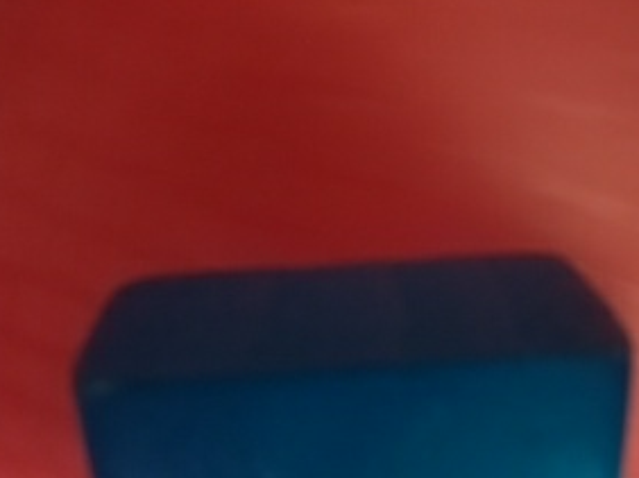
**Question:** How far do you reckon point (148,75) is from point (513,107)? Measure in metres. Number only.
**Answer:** 0.040

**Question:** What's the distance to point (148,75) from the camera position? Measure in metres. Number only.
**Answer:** 0.083

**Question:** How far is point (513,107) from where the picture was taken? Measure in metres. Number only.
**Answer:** 0.084

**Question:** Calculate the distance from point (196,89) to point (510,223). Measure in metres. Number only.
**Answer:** 0.039

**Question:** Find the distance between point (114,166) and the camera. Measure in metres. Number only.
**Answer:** 0.086

